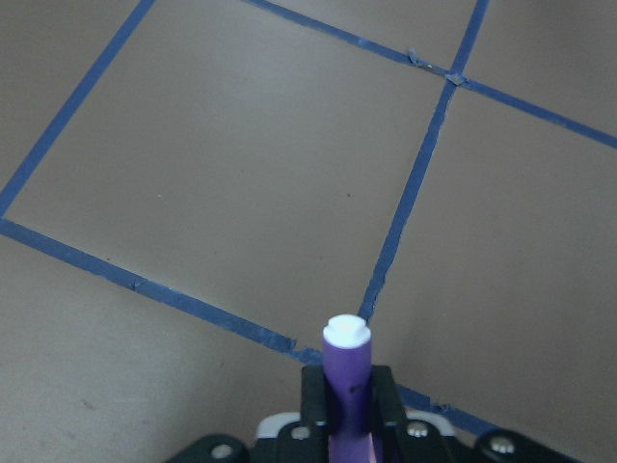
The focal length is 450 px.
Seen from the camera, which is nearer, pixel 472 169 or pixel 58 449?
pixel 58 449

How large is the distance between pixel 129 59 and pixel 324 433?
31.7 centimetres

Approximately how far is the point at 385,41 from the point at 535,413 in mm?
290

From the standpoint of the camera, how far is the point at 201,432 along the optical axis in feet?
0.84

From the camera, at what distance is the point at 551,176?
0.33 metres

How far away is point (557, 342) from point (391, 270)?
4.62 inches

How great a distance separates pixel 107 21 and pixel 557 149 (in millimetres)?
360

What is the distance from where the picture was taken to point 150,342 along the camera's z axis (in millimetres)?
271

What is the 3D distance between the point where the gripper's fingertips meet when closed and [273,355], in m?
0.12

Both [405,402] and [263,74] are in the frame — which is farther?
[263,74]

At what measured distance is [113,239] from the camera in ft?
0.95

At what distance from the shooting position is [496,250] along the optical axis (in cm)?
31.0

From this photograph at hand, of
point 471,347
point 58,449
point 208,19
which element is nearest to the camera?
point 58,449

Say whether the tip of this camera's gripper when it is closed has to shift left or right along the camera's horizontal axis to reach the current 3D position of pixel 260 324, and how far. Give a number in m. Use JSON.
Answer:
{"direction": "left", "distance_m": 0.044}

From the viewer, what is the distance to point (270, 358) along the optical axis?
27.4 cm

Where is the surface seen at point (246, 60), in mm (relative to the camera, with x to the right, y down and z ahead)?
(-50, -133, 344)

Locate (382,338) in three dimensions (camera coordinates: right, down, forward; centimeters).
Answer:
(4.5, 6.6, 28.4)

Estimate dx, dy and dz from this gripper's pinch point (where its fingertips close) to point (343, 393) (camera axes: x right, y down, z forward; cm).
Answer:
(-0.2, -0.5, -1.3)

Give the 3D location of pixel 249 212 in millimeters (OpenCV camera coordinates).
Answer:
(-42, -14, 304)

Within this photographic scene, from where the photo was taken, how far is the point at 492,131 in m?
0.34

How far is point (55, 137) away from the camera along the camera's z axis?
31.0 centimetres

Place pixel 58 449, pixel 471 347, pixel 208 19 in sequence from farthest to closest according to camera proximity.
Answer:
pixel 208 19 → pixel 471 347 → pixel 58 449

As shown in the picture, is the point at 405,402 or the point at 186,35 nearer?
the point at 405,402

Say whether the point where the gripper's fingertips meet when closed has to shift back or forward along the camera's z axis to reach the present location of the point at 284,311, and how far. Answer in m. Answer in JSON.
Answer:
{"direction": "forward", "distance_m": 0.124}

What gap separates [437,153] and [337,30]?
0.13 metres

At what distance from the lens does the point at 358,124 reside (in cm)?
33.3

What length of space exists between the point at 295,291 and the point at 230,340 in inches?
1.98
